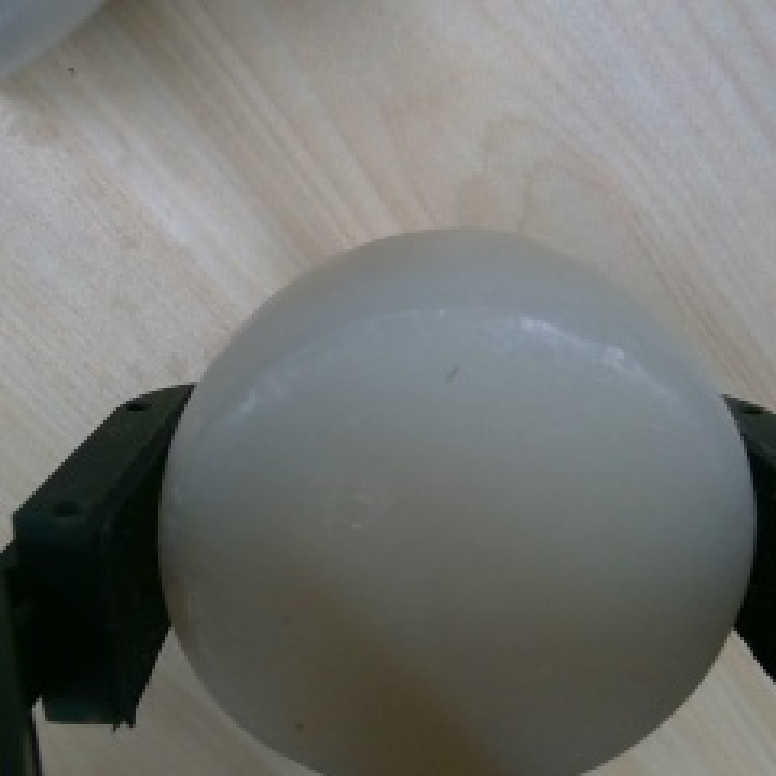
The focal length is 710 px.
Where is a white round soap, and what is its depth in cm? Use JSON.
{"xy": [457, 512], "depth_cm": 7.0}
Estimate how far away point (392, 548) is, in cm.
7.2
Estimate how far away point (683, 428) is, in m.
0.069
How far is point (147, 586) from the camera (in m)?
0.076
